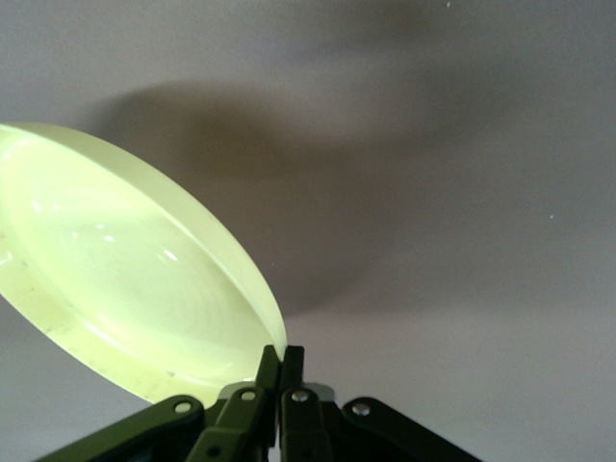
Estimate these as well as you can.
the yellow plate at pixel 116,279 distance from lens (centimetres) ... 18.0
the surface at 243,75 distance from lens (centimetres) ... 19.4
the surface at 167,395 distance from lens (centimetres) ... 19.8
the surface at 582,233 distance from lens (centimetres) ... 22.0
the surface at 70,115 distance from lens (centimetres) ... 22.1
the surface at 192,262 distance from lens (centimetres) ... 15.6
